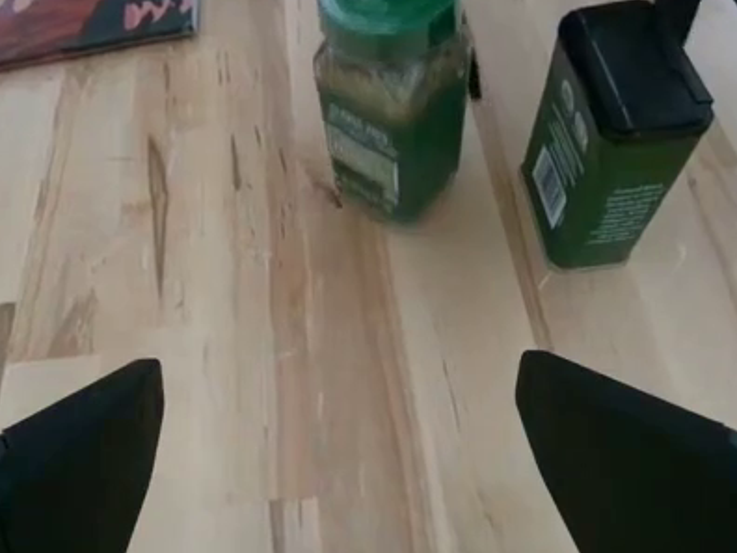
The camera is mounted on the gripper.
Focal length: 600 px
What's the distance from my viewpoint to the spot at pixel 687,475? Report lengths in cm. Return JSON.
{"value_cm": 7}
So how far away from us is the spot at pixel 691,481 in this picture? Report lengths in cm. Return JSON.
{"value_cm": 7}
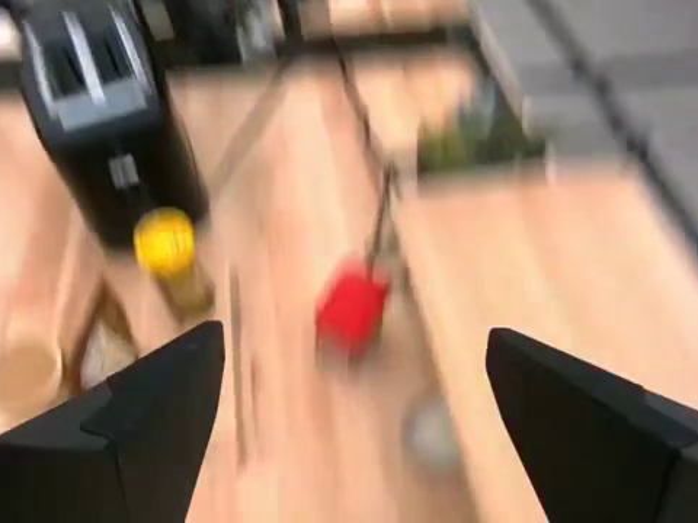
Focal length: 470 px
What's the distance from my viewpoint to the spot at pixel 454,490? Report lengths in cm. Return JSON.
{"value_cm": 39}
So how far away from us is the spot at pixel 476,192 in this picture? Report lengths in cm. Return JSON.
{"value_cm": 37}
